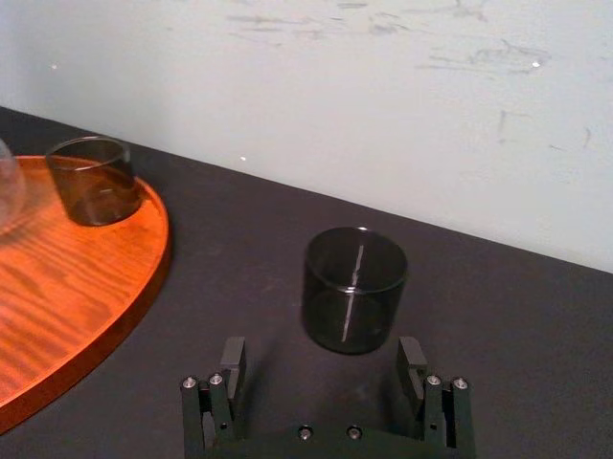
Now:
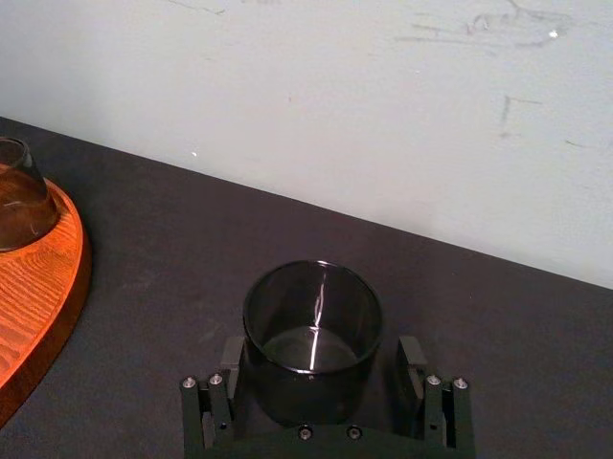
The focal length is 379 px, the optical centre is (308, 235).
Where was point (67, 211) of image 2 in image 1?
[148, 198]
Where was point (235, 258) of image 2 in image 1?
[284, 237]
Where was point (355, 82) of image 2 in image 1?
[384, 99]
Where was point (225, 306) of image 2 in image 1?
[280, 269]
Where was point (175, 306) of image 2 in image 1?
[241, 268]
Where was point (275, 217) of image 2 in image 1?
[313, 208]
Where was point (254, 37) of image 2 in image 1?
[304, 64]
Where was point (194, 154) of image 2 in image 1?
[243, 158]
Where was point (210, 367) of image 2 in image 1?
[273, 309]
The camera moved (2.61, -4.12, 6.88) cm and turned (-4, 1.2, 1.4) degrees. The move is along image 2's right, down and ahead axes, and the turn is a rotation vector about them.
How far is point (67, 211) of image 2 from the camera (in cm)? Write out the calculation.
Same point in image 1: (148, 198)
Lens distortion: small
With the camera's turn undone = (148, 198) rotated by (4, -1.2, -1.4) degrees = (136, 175)
Disparity in x = 136 - 67 = 69 px
Pixels from centre = 136 - 308 = -172 px
Depth = (focal length * move right - pixels from centre * move ahead) / disparity = (379 * 2.61 - (-172) * 6.88) / 69 = (989.19 - (-1183.36)) / 69 = 2172.55 / 69 = 31.5 cm
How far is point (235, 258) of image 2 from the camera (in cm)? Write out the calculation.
Same point in image 1: (284, 237)
Lens distortion: small
With the camera's turn undone = (284, 237) rotated by (4, -1.2, -1.4) degrees = (276, 211)
Disparity in y = 211 - 258 = -47 px
Pixels from centre = 211 - 235 = -24 px
Depth = (focal length * move down - pixels from centre * move ahead) / disparity = (379 * (-4.12) - (-24) * 6.88) / (-47) = (-1561.48 - (-165.12)) / (-47) = -1396.36 / (-47) = 29.7 cm
